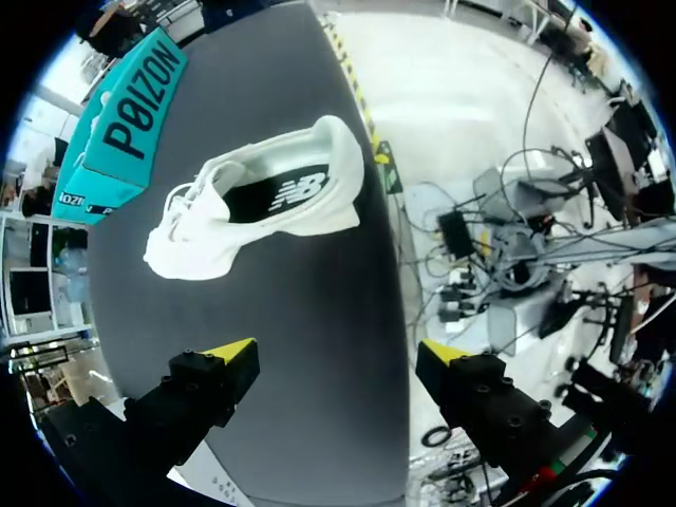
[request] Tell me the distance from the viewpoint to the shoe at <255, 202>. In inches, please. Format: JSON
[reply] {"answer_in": 8.4}
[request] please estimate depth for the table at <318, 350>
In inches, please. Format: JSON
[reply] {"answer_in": 9.7}
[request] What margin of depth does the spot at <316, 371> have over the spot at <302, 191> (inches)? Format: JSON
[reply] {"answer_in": 1.7}
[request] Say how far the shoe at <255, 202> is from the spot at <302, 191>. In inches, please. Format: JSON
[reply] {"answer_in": 2.1}
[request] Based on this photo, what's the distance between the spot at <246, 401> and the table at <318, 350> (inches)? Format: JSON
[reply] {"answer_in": 5.6}
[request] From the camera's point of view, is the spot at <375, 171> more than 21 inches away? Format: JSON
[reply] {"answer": false}
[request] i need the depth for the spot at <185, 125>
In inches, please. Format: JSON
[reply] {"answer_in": 10.7}
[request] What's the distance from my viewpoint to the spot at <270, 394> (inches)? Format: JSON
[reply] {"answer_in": 9.7}
